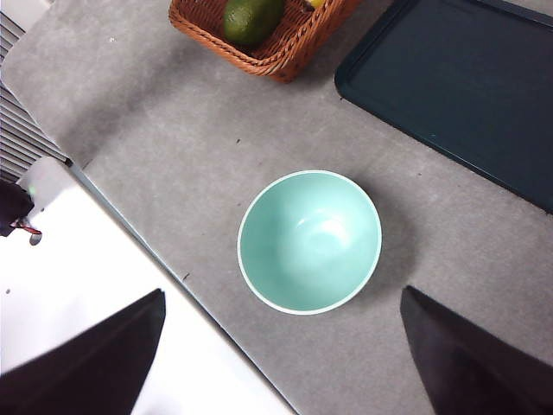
<question>So is the teal bowl near column 309, row 241 closer to the fingertips, or the avocado near column 250, row 16?</question>
<answer>The teal bowl.</answer>
